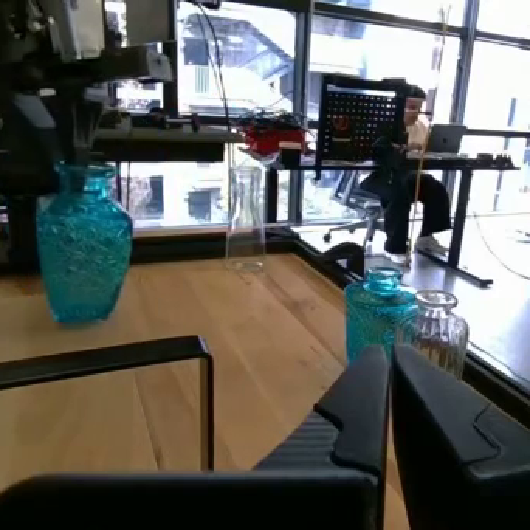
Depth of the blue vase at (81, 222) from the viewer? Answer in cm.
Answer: 40.2
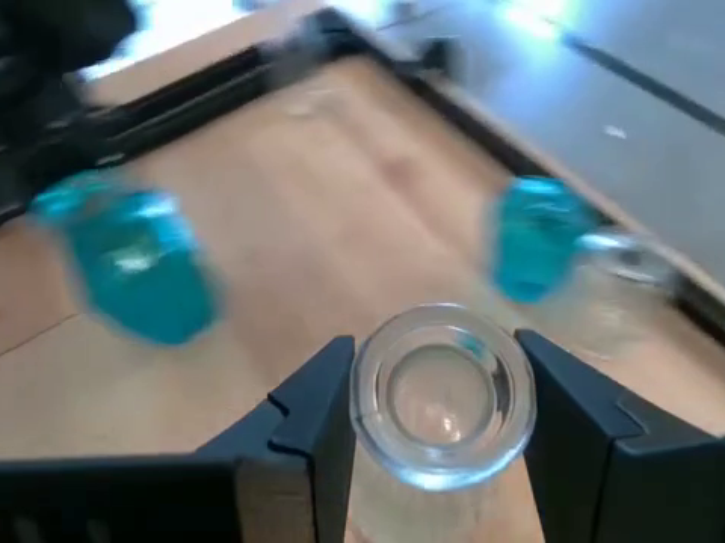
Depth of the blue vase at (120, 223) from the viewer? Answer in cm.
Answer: 26.4
